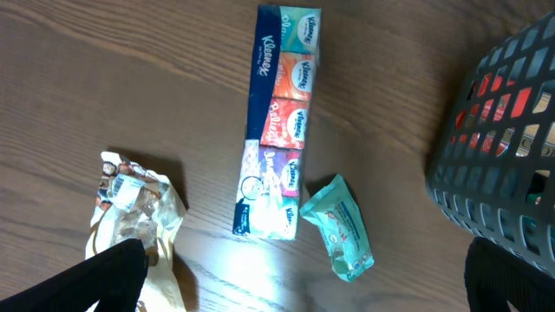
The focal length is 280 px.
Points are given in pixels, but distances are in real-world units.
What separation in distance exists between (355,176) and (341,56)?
16.2 centimetres

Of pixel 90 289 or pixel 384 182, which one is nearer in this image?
pixel 90 289

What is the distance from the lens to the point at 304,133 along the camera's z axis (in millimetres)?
321

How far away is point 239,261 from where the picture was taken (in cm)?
38.2

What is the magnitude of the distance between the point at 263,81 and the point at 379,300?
0.331 meters

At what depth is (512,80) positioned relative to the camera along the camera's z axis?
25.3 centimetres

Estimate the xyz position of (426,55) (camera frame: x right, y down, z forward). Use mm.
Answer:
(199, -137, 379)

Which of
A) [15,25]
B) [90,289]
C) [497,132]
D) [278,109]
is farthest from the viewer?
[15,25]

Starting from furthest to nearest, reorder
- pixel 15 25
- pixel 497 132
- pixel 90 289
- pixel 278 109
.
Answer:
pixel 15 25 → pixel 278 109 → pixel 497 132 → pixel 90 289

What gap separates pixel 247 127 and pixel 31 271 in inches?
14.14

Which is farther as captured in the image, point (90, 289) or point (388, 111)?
point (388, 111)

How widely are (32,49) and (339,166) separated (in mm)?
438

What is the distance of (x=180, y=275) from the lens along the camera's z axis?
0.381m

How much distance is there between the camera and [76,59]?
14.65 inches

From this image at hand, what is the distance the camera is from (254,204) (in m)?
0.322

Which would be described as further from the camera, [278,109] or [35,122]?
[35,122]

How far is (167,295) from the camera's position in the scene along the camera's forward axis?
336 millimetres

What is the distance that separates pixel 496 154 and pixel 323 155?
0.624 feet

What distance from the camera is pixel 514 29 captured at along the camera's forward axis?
380 mm

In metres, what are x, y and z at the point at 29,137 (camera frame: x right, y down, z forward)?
(-0.334, -0.026, 0.373)

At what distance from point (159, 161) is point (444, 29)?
16.73 inches

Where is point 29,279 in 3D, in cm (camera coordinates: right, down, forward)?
(-33.9, 16.7, 37.9)

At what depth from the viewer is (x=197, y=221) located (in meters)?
0.379
